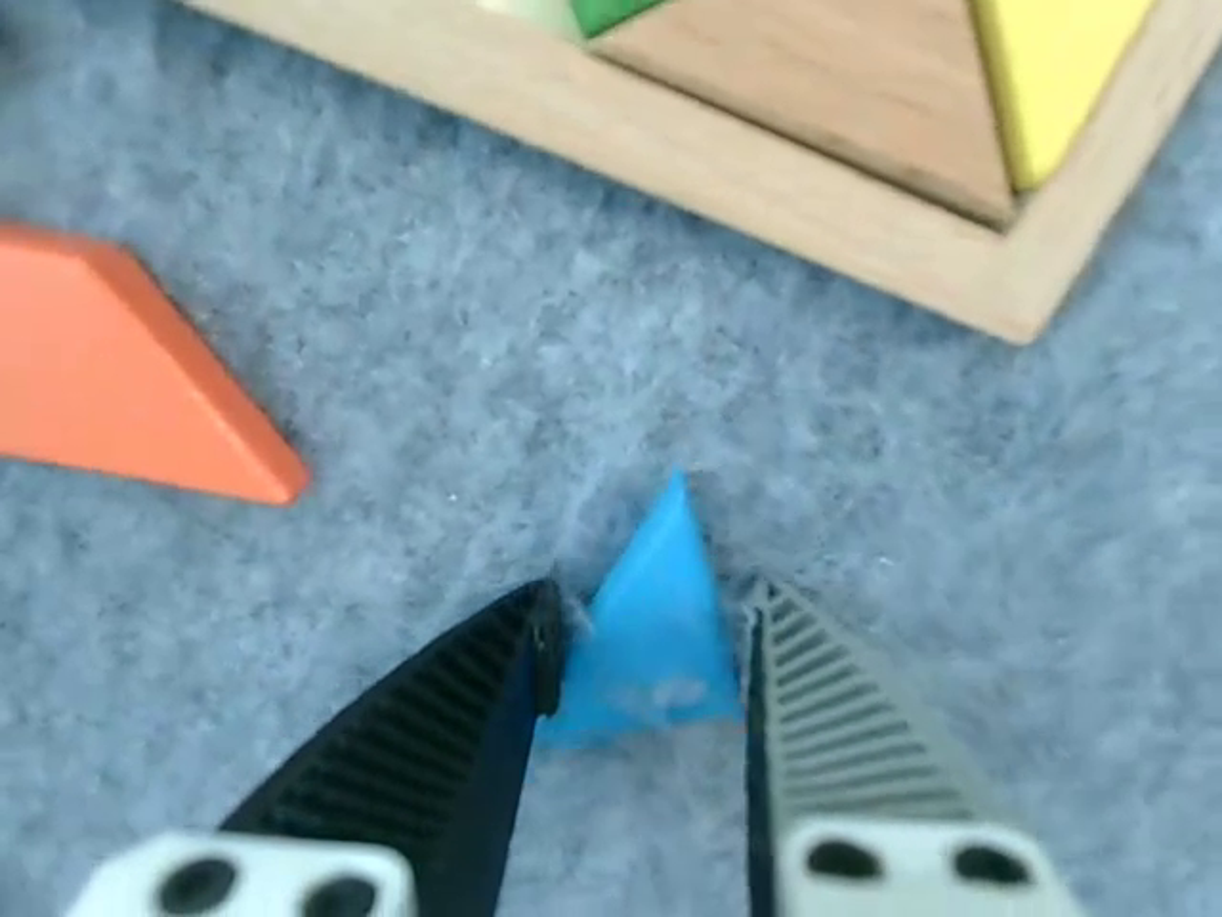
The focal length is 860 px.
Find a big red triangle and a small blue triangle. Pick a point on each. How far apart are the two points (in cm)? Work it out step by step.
Big red triangle: pixel (111, 386), depth ≈ 9.8 cm
Small blue triangle: pixel (652, 663), depth ≈ 11.3 cm
Difference in the image plane ≈ 7.1 cm
Depth difference = 11.3 - 9.8 = 1.5 cm
Straight-line distance = √(difference in the image plane² + depth difference²) = √(7.1² + 1.5²) = 7.3 cm
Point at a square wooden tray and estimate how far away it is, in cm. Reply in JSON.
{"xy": [485, 65], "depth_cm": 8.5}
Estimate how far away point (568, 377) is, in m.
0.105
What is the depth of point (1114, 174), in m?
0.088
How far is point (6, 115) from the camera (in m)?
0.094
